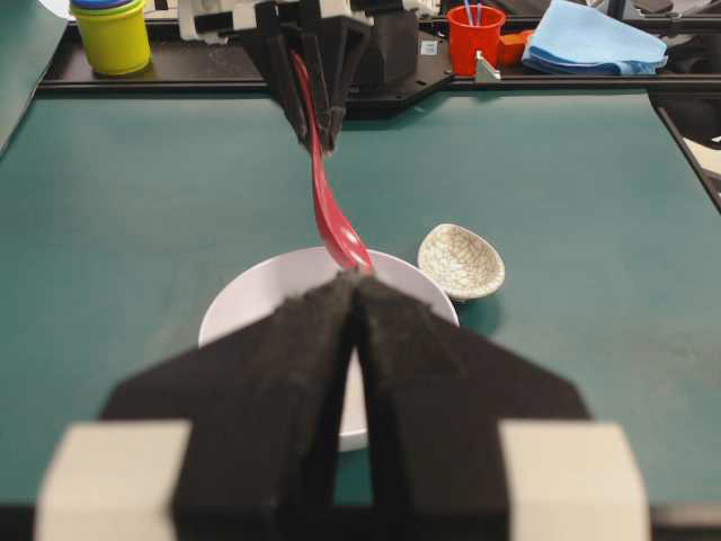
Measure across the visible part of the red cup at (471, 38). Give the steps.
Actual size ≈ 5.7 cm
Endpoints: (448, 38), (499, 38)
Size in pixels = 499 - 448 = 51 px
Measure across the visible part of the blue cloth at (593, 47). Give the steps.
Actual size ≈ 15.4 cm
Endpoints: (534, 30), (661, 68)
Size in pixels = √((661 - 534)² + (68 - 30)²) = 133 px
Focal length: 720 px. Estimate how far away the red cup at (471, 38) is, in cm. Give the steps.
Distance from the camera = focal length × actual size / size in pixels = 720 × 5.7 / 51 = 80.5 cm
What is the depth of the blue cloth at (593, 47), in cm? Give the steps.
Distance from the camera = focal length × actual size / size in pixels = 720 × 15.4 / 133 = 83.4 cm
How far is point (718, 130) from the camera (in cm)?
126.3
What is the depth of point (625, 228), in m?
0.597
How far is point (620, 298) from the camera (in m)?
0.531
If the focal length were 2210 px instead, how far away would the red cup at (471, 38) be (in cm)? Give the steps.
Distance from the camera = focal length × actual size / size in pixels = 2210 × 5.7 / 51 = 247.0 cm
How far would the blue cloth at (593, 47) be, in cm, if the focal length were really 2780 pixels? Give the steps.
Distance from the camera = focal length × actual size / size in pixels = 2780 × 15.4 / 133 = 321.9 cm
